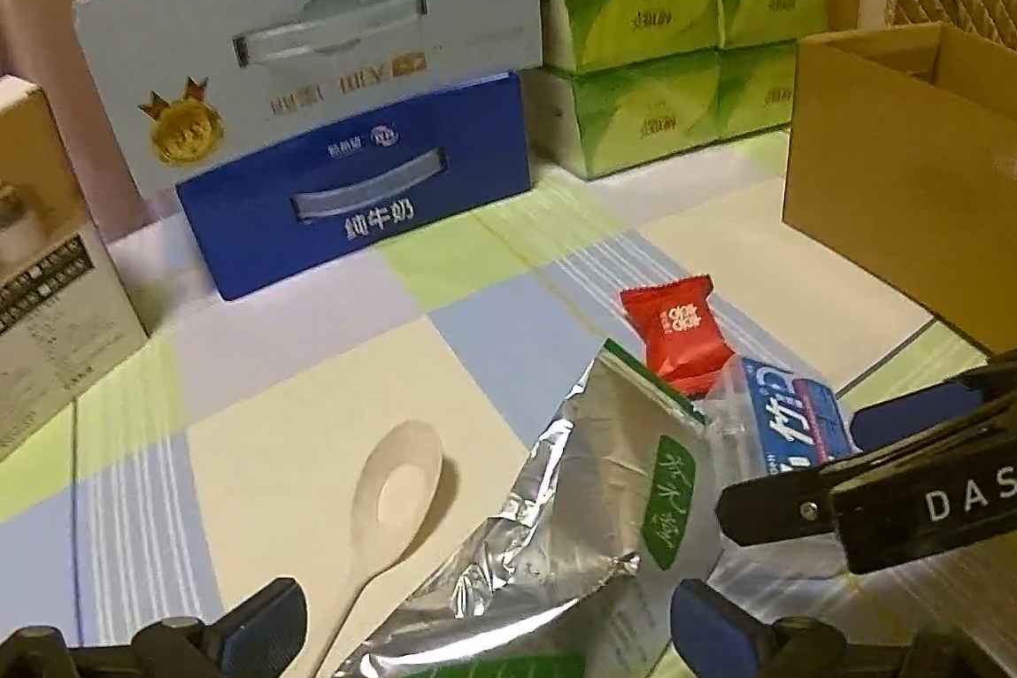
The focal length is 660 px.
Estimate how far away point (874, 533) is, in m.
0.130
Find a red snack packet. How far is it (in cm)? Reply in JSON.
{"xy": [674, 324], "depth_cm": 29.9}
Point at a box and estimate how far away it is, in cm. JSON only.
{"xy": [262, 40], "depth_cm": 29.9}
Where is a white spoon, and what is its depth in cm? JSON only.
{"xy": [404, 464], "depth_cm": 26.2}
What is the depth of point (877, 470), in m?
0.134
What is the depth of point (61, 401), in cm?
34.0
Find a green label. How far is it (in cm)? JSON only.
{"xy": [674, 472], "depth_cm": 23.2}
